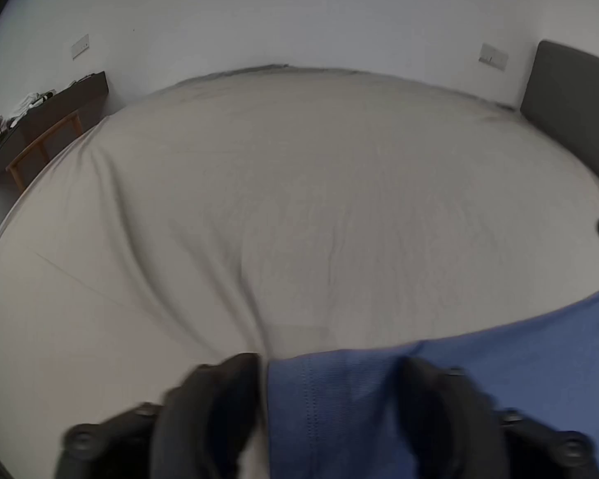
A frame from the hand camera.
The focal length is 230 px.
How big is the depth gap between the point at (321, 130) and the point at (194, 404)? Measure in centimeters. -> about 23.0 cm
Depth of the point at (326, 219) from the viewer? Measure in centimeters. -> about 17.1 cm
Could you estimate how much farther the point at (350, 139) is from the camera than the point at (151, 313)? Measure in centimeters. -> about 15.1 cm
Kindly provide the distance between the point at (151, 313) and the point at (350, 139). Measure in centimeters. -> about 27.5 cm
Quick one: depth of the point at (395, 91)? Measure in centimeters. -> about 54.5 cm
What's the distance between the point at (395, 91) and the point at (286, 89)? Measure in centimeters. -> about 30.5 cm
